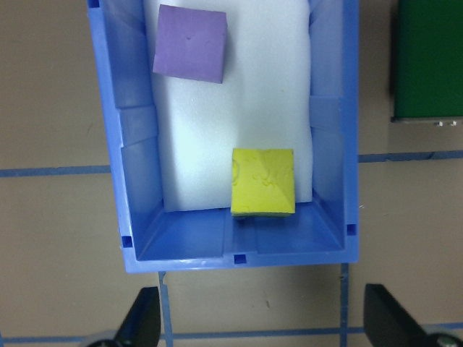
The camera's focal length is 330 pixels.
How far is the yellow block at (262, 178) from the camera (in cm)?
31.5
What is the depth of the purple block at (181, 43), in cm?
29.2
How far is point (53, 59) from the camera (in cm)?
39.3
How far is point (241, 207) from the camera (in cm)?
31.2
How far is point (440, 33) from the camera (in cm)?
31.3
